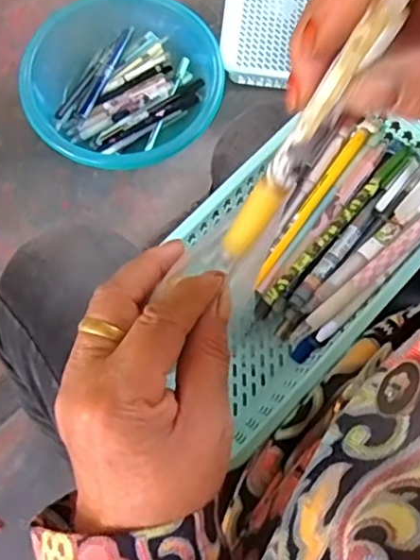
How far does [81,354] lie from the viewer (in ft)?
0.80

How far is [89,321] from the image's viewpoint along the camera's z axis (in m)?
0.25

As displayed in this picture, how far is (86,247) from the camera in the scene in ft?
1.43

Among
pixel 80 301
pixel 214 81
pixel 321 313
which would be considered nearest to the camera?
pixel 321 313

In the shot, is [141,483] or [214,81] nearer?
[141,483]

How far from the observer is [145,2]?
2.272ft

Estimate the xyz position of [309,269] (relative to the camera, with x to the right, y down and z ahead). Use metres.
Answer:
(0.066, -0.007, 0.391)

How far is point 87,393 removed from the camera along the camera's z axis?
22.5cm

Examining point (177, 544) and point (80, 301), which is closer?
point (177, 544)

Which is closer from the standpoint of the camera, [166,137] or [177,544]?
[177,544]

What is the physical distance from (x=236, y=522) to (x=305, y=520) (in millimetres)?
122

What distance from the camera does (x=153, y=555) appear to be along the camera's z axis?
9.14 inches

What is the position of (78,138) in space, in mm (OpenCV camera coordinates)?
(-156, -168, 693)

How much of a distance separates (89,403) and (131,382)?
0.02m

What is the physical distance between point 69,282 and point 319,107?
0.919 ft

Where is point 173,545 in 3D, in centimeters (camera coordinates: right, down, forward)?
(-1.4, 10.2, 23.5)

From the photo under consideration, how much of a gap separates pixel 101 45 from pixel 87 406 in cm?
62.0

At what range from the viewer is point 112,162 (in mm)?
636

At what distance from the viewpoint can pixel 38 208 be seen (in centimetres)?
69.9

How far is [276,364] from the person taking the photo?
407 millimetres

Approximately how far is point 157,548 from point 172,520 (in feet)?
0.04

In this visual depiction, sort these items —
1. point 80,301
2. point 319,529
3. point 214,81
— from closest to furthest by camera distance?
1. point 319,529
2. point 80,301
3. point 214,81

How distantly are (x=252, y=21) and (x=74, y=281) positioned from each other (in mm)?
513
